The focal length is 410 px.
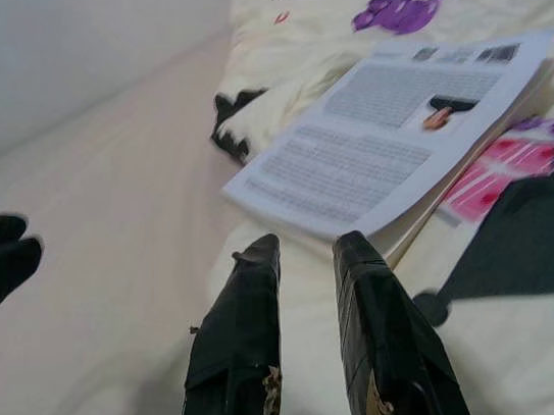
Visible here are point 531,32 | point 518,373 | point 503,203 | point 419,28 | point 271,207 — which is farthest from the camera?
point 419,28

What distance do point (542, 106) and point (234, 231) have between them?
22.0cm

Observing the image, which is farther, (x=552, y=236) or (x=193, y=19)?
(x=193, y=19)

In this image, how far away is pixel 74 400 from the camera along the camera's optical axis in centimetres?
37.0

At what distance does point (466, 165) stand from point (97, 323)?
37.9 centimetres

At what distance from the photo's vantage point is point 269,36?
0.58 metres

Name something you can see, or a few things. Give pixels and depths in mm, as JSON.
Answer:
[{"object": "book", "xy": [390, 145], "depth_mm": 260}]

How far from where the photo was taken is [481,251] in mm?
192

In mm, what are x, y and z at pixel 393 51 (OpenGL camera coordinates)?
(96, 128, -340)

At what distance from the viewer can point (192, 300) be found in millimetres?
375

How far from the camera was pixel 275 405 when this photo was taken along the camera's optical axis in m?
0.07

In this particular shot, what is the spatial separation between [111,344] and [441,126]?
34.3 cm

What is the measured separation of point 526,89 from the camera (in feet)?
0.82

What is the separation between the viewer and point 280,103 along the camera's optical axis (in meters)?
0.38

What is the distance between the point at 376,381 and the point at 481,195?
0.17 m

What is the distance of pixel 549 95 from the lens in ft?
0.86

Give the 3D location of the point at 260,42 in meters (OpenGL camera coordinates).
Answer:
(-0.023, 0.235, -0.587)

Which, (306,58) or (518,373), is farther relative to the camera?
(306,58)
